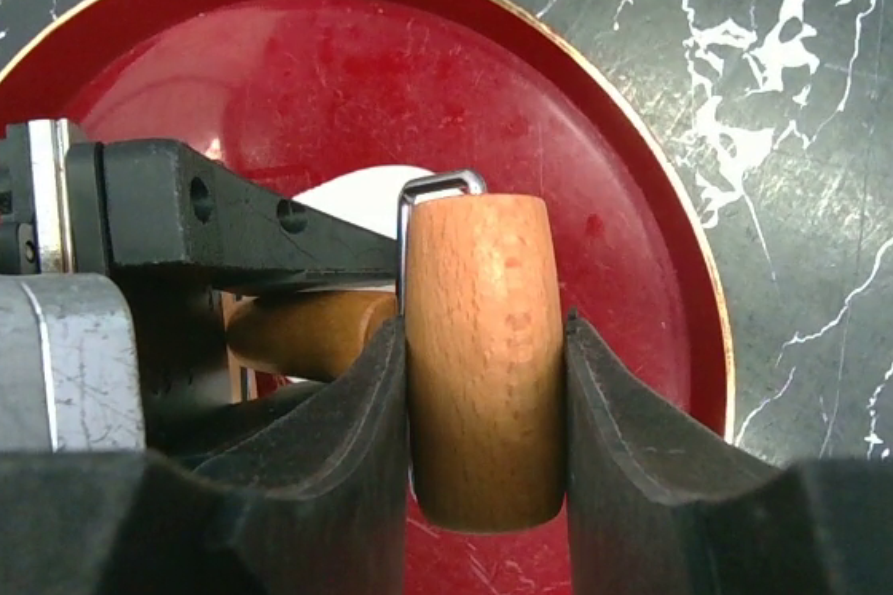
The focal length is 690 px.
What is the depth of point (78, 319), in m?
0.067
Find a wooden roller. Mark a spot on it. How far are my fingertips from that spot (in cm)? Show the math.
Where the fingertips would meet: at (465, 327), depth ≈ 14.9 cm
Wooden roller: at (483, 313), depth ≈ 12.0 cm
Forward = object depth − fingertip depth = 12.0 − 14.9 = -2.9 cm
Right of the fingertips ≈ 0.5 cm
Down from the fingertips ≈ -0.6 cm
Total distance = √(forward² + right² + down²) = √((-2.9)² + 0.5² + (-0.6)²) = 3.0 cm
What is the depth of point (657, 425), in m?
0.089
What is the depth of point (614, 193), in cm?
24.1
